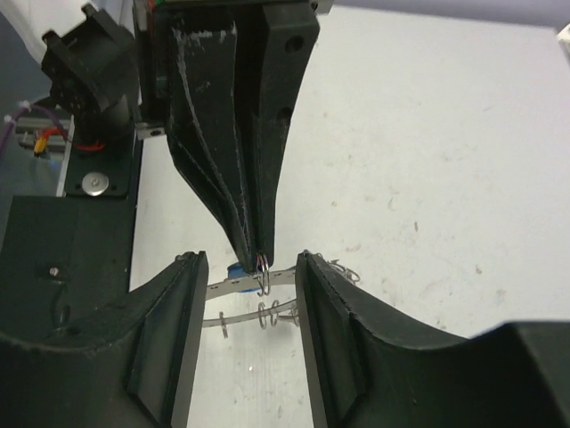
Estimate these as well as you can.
farther target (pixel (455, 324), pixel (365, 63)): Pixel (365, 63)
farther one between pixel (517, 229) and pixel (189, 203): Pixel (517, 229)
distance pixel (365, 63) to pixel (517, 229): 32 cm
pixel (455, 324)–pixel (501, 262) distance: 11 cm
pixel (385, 201) observed depth: 51 cm
